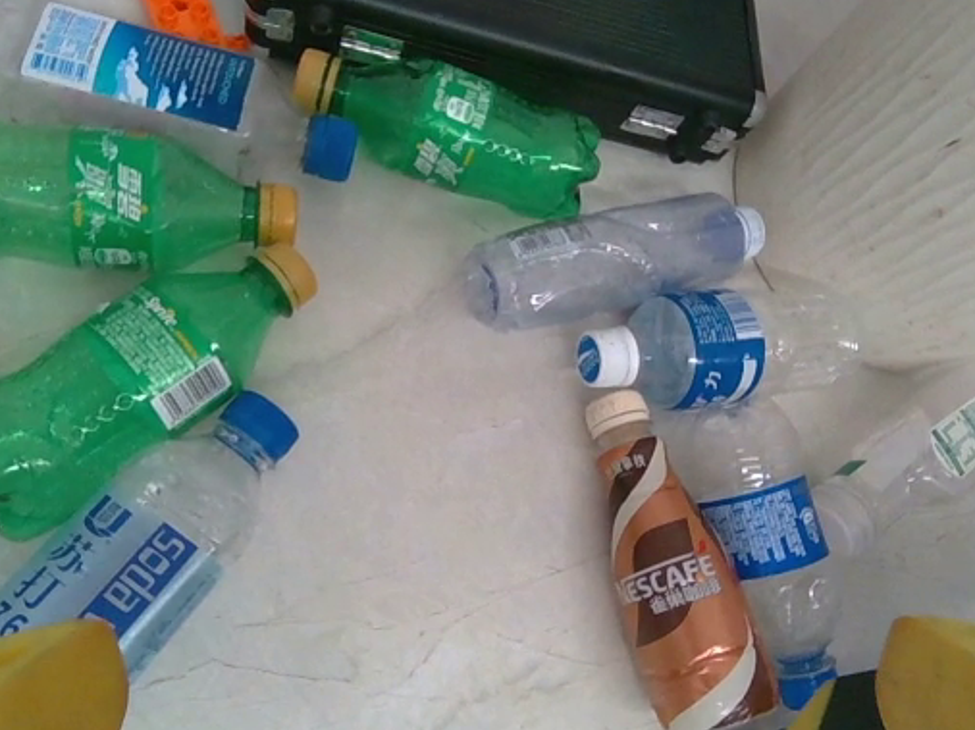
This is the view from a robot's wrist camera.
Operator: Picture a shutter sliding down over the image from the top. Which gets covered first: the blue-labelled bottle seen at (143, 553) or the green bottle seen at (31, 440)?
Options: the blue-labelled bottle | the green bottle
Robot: the green bottle
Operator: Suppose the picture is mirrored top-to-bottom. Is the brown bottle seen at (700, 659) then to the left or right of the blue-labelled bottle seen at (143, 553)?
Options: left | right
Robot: right
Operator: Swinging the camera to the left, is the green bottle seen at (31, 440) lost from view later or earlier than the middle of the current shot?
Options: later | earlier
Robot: later
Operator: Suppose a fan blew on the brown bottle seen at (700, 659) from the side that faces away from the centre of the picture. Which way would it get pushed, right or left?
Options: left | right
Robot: left
